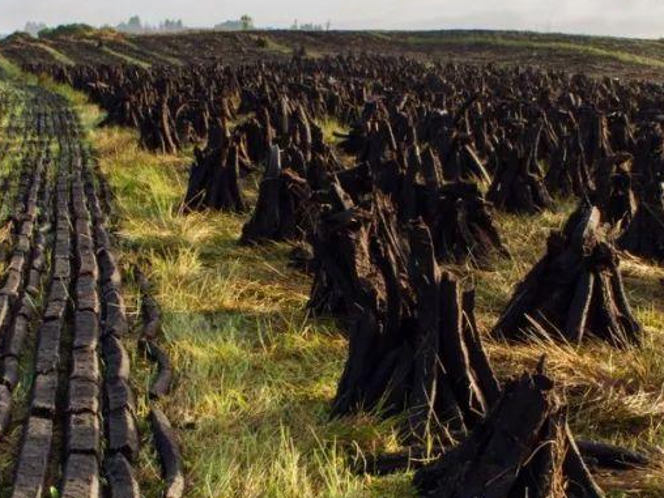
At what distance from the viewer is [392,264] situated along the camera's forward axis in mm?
4922

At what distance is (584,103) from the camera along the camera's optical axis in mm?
17406

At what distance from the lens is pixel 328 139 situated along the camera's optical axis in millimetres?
16304

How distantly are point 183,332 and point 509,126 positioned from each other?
930 cm

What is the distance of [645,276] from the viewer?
23.2ft

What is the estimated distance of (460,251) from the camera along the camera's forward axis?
7395mm

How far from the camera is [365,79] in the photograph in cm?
2916

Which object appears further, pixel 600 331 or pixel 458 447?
pixel 600 331

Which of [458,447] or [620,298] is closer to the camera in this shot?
[458,447]

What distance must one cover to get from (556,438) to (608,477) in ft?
2.32

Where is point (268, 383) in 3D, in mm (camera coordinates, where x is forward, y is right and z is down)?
(4650, -382, 812)

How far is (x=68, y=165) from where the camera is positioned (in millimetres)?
13116

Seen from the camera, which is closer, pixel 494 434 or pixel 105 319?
pixel 494 434

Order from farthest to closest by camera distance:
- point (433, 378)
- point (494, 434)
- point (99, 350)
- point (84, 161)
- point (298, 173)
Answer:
1. point (84, 161)
2. point (298, 173)
3. point (99, 350)
4. point (433, 378)
5. point (494, 434)

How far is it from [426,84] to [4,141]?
538 inches

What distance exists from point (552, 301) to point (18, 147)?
494 inches

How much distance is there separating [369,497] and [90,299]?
342cm

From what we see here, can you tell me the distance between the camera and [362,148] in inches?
510

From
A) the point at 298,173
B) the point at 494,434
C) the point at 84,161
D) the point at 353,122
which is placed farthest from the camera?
the point at 353,122

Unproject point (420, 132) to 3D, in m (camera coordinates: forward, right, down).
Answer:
(14.38, 1.58, -2.07)

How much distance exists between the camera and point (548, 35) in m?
54.9

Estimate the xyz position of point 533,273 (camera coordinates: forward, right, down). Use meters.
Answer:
(5.30, 1.36, 0.17)

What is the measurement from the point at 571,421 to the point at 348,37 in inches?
2254
